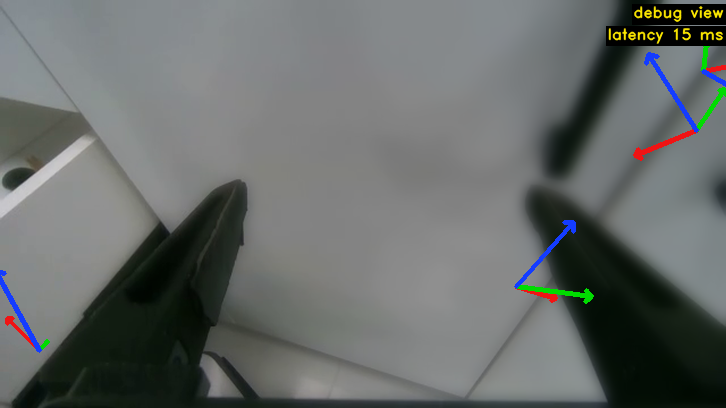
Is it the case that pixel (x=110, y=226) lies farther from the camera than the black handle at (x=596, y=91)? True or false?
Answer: True
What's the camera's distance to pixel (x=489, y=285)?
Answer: Around 31.2 cm.
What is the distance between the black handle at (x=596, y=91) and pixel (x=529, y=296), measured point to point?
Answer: Approximately 20.1 cm.
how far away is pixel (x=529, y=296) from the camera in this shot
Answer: It's 30.4 cm away.
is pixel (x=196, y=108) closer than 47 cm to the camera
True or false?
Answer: True
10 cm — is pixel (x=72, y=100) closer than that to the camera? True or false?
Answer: False
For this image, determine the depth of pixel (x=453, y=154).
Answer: It's 22.9 cm away.
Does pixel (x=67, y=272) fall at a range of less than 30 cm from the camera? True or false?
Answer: False
